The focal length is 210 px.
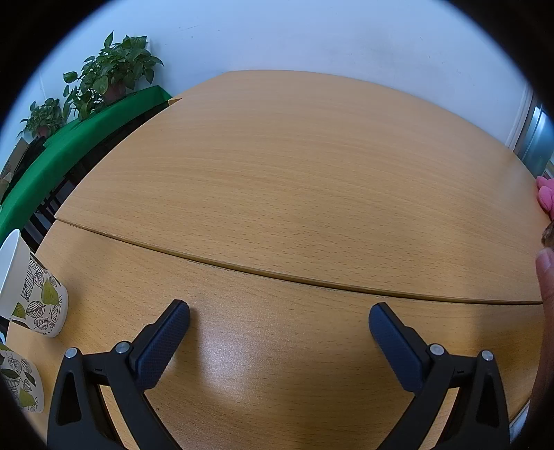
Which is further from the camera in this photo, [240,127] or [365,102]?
[365,102]

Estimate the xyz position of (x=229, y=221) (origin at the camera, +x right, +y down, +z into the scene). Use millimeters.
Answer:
(-36, -13, 152)

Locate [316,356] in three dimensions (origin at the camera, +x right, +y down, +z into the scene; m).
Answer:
(0.020, 0.062, 0.099)

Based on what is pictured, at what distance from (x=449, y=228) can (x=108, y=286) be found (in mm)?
290

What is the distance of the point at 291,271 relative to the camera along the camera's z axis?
0.129m

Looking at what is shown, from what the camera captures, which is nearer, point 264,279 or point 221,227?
point 264,279

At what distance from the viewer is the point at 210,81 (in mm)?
493

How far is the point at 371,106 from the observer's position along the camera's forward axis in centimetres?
33.7

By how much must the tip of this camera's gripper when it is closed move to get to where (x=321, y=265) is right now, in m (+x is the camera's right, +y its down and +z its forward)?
(0.027, -0.019, 0.000)

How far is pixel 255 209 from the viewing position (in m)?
0.159

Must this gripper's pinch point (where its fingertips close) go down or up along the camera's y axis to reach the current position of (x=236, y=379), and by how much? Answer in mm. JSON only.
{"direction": "down", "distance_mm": 38}

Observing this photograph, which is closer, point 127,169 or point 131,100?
point 127,169

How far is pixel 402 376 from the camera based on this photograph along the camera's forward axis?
0.208 feet

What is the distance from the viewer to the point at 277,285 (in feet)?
0.408

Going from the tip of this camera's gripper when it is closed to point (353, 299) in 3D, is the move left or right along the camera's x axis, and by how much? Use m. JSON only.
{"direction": "right", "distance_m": 0.045}

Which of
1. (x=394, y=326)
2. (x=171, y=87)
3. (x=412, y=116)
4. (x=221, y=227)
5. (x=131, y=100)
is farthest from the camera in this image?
(x=171, y=87)

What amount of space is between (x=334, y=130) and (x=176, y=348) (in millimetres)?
282

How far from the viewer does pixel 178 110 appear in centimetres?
32.2

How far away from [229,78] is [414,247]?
26.22 inches

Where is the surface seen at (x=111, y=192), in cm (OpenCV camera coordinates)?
(-18.7, -5.2, 18.1)

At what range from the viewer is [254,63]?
1.922 feet

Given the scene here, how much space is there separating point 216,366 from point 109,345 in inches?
3.08

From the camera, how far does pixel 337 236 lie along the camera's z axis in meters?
0.144

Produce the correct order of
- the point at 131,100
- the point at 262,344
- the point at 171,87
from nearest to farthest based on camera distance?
the point at 262,344 → the point at 131,100 → the point at 171,87

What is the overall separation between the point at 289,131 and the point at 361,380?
0.260 metres

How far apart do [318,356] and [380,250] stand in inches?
3.25

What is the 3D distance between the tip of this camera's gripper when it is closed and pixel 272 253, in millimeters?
27
